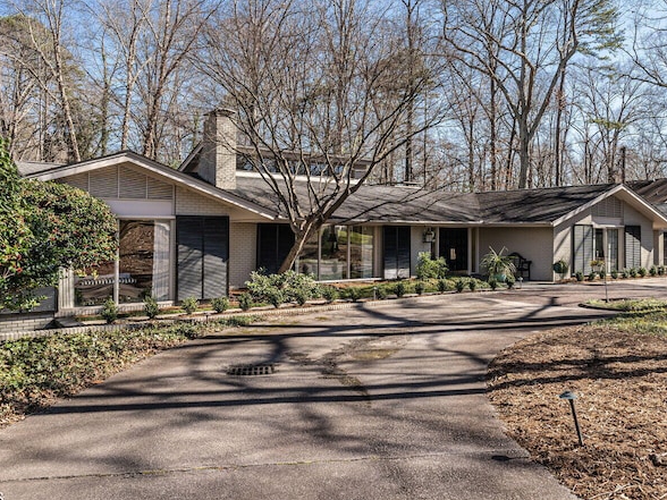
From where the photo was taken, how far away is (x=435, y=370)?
759 cm

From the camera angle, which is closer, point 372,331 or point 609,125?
point 372,331

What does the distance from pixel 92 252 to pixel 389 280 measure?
476 inches

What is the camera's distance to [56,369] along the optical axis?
7.61 m

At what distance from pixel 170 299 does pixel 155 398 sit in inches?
279

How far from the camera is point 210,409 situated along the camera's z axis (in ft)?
19.7

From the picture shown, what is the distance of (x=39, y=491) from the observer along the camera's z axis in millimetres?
4105

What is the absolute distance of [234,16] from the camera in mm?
13152

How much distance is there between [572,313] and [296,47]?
385 inches

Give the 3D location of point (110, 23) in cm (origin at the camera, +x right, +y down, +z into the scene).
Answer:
(-1027, -1045, 2340)

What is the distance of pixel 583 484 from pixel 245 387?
165 inches

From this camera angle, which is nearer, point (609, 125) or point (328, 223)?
point (328, 223)

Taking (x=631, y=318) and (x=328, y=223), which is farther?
(x=328, y=223)

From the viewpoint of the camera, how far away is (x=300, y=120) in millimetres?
14411

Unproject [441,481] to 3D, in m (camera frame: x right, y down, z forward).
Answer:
(0.89, 1.90, 4.22)

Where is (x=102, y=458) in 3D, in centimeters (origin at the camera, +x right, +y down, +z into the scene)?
(-213, 193, 470)

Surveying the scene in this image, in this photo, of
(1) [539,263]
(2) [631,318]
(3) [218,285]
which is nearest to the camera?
(2) [631,318]

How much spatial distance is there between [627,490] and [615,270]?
21.8 m

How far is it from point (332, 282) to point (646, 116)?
2766 cm

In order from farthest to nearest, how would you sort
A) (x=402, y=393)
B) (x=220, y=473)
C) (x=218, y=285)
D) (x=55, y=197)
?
(x=218, y=285)
(x=55, y=197)
(x=402, y=393)
(x=220, y=473)

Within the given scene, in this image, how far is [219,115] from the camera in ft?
49.8

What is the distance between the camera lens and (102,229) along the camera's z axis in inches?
379

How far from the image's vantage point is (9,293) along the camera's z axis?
7823mm
